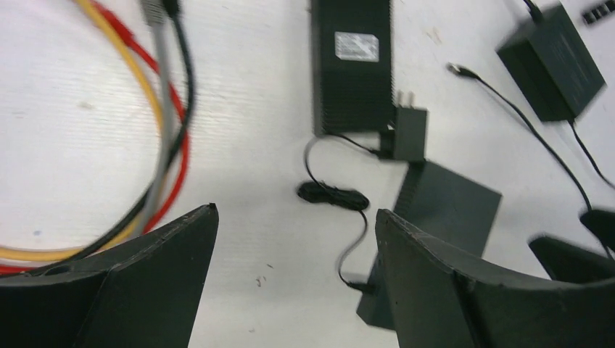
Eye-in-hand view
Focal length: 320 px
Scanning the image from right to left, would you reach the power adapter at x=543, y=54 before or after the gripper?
Before.
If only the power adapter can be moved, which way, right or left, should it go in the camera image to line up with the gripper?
Left.
